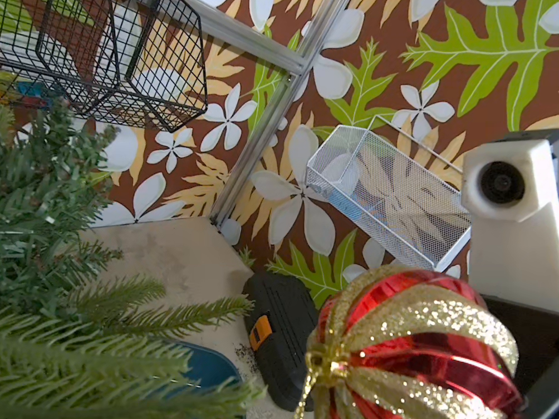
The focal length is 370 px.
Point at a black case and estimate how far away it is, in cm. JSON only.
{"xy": [280, 295], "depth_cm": 70.7}
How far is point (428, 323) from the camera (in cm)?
11.5
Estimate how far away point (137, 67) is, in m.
0.510
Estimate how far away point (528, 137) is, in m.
0.173
